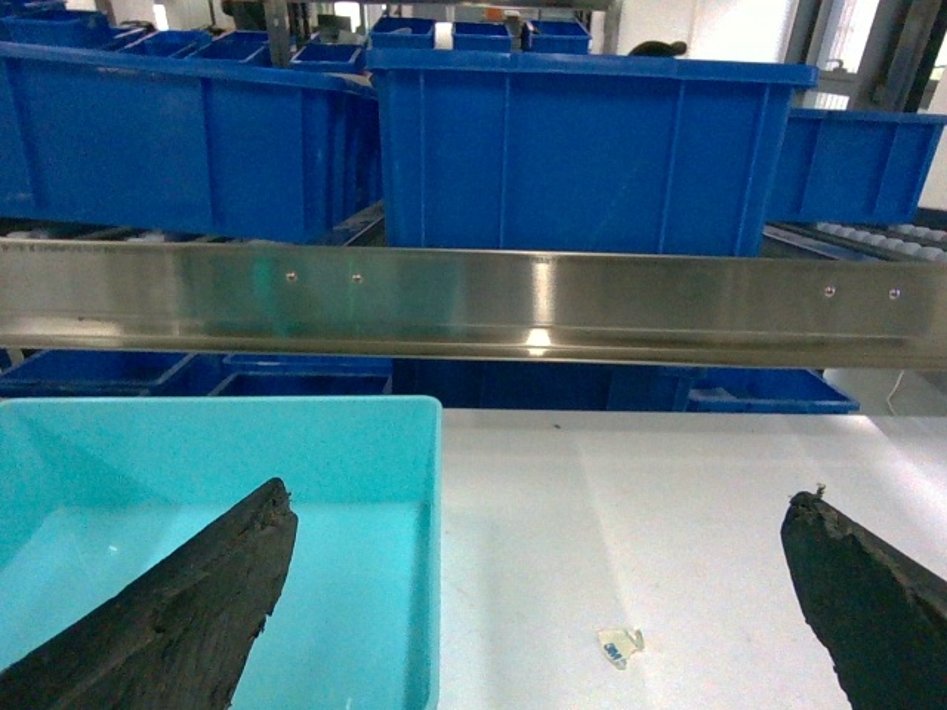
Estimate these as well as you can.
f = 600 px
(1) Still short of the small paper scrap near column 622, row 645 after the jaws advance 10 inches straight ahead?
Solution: no
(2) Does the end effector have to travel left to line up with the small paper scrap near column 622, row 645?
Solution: no
